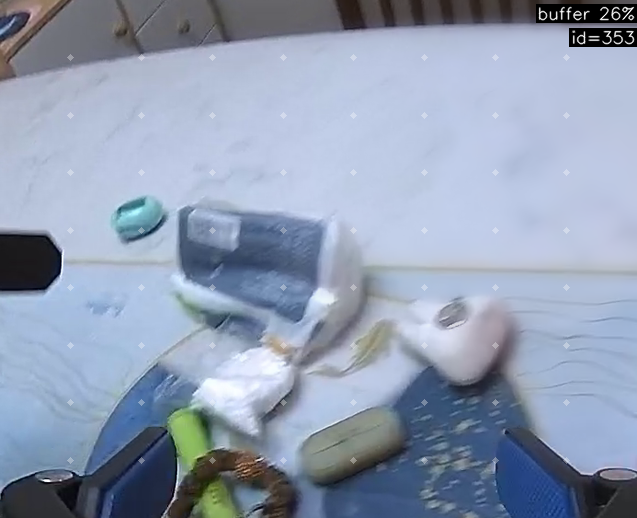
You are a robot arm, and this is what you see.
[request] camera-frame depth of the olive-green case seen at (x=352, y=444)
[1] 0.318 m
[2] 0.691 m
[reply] 1
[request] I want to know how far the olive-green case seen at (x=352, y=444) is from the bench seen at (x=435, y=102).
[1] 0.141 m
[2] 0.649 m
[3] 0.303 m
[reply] 3
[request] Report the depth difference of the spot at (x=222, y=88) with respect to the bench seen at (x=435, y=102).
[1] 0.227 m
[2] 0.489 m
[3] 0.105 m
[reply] 3
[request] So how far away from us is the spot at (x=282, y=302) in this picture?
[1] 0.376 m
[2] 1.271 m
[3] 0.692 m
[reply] 1
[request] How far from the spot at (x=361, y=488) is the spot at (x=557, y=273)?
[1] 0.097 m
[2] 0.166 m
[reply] 2
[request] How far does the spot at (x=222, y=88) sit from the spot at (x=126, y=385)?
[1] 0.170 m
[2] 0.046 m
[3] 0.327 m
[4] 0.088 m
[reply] 3
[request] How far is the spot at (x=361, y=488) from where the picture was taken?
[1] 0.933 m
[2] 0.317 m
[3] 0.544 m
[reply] 2
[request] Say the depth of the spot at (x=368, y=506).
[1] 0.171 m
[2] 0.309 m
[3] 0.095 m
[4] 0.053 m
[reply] 2
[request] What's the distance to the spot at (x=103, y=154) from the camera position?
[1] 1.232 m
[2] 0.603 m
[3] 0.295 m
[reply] 2
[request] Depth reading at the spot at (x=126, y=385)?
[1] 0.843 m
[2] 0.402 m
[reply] 2
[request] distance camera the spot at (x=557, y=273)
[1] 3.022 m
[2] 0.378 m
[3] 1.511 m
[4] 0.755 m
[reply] 2
